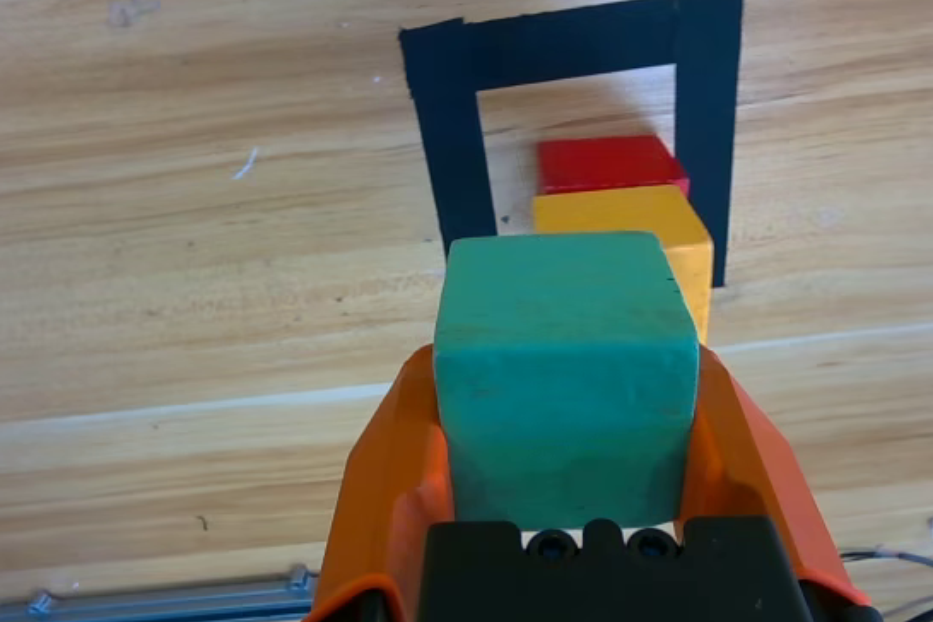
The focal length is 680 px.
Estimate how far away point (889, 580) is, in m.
0.35
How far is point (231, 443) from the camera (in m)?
0.29
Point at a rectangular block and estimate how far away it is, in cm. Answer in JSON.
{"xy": [568, 339], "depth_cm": 10.3}
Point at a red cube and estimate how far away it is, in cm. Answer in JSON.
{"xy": [624, 161], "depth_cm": 20.1}
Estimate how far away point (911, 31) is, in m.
0.20
